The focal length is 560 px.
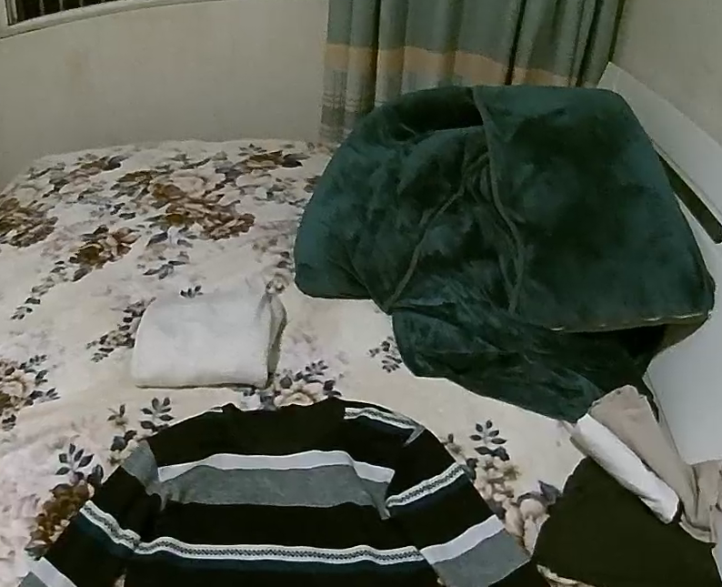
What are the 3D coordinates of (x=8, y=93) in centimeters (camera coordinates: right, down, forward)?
(-145.7, -94.8, 194.6)

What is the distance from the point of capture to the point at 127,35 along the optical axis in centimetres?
184.3

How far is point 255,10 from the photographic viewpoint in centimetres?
178.7

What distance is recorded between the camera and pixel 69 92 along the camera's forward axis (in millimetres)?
1965

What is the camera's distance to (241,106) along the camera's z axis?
6.532ft

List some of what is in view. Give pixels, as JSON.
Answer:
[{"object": "folded white garment", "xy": [211, 339]}]

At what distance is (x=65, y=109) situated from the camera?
2.010m

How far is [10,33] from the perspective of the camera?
1.798 metres

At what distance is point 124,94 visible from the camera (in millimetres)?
1979

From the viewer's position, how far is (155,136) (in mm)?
2071
